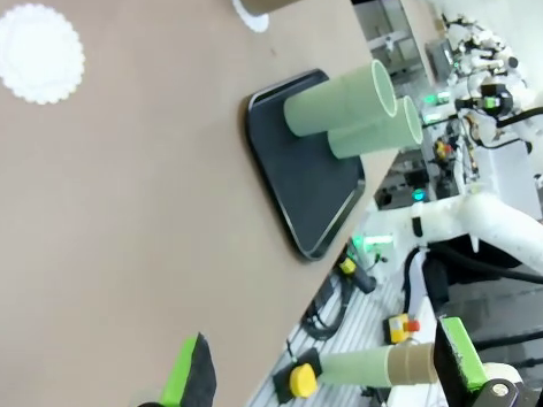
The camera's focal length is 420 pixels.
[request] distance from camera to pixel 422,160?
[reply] About 2.629 m
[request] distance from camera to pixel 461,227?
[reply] About 1.009 m
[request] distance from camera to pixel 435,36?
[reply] About 2.717 m
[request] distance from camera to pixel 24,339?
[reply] About 0.268 m
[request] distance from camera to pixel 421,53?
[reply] About 2.128 m
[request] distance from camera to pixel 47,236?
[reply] About 0.304 m
